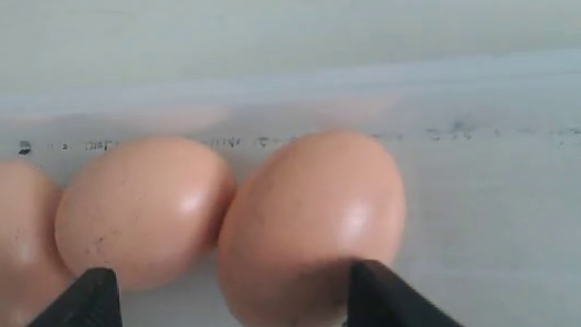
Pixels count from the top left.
[request] how much do we shift the wrist sideways to center the fingers on the brown egg at (324, 207)
Use mm. Positive means left.
[reply] -21
[request] Which direction, up or down in its own view, must the hand go to point right at the brown egg at (324, 207)?
[reply] up
[request] Compute the distance along the gripper's forward axis from the finger tips to the brown egg at (324, 207). Use mm.
[reply] 10
